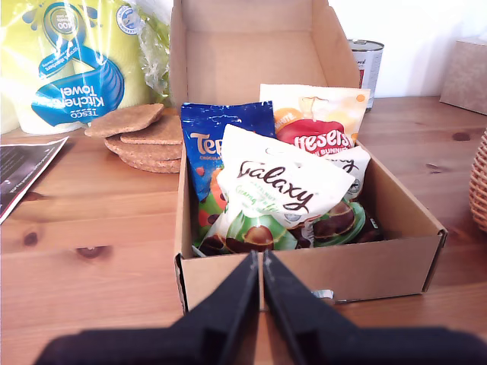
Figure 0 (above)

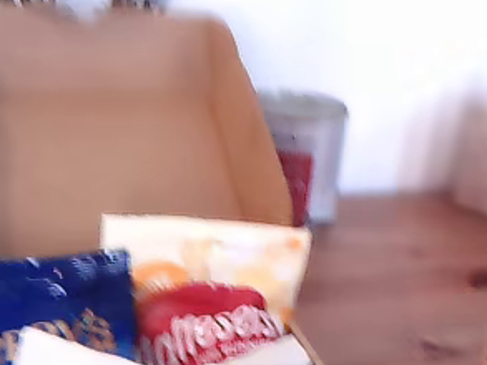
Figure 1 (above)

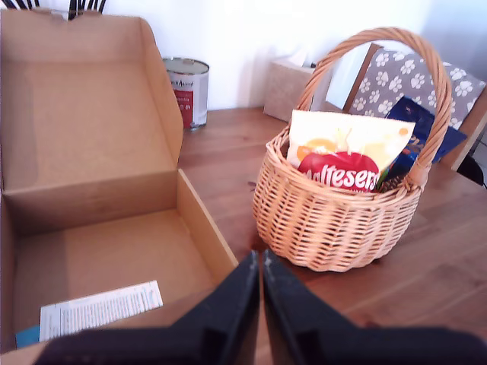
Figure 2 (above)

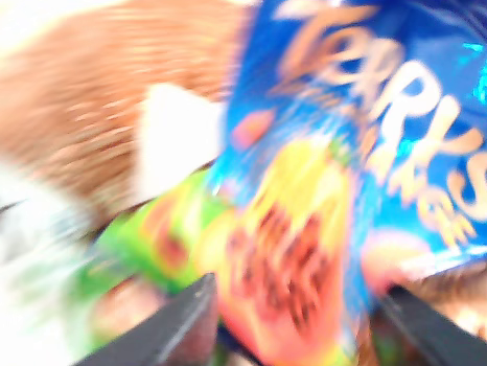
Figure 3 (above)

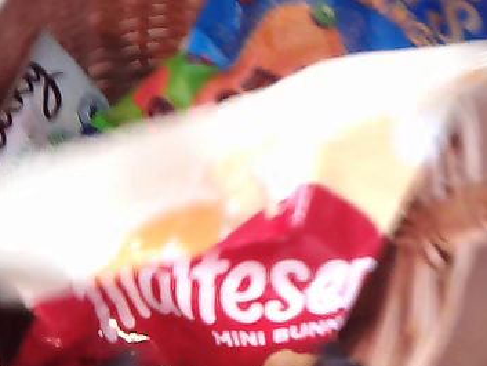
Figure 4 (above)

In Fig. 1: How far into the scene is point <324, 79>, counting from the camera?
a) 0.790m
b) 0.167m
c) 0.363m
a
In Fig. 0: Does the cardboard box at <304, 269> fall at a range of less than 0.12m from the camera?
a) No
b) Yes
a
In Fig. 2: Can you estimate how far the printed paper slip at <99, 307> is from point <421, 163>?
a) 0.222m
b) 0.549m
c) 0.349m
c
